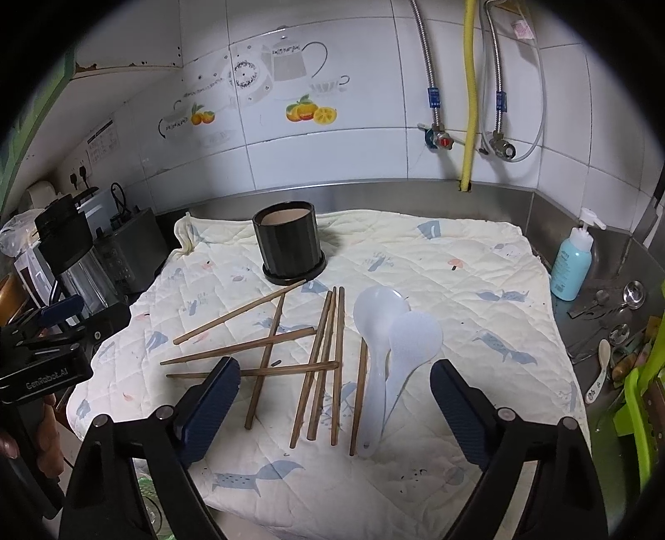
Someone facing the camera is told to glance toward the quilted cloth at pixel (474, 274). With 12 o'clock straight ahead, should they glance nearer 9 o'clock or 3 o'clock?
9 o'clock

If someone blew on the quilted cloth at pixel (474, 274) from the side facing away from the middle of the photo, which way would it drift in the image, right or left?
left

